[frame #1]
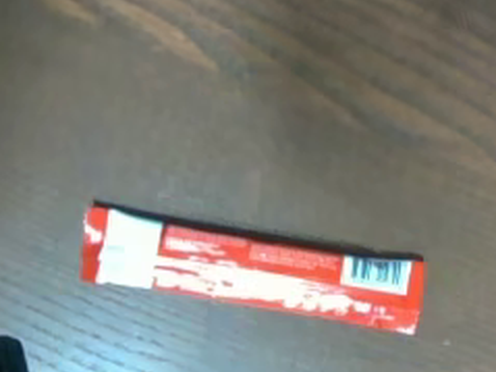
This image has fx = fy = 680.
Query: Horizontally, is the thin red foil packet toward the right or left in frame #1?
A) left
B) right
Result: B
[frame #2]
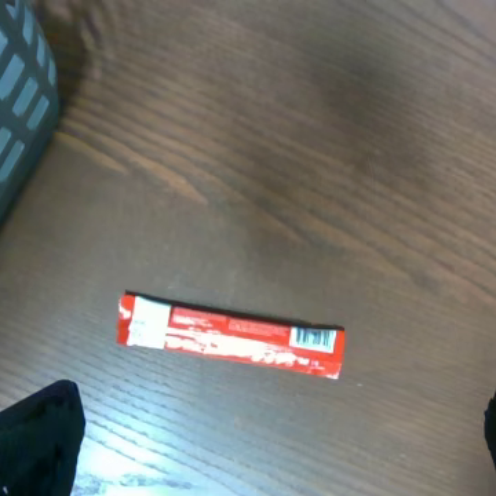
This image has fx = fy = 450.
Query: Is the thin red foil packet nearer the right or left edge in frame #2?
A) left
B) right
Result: A
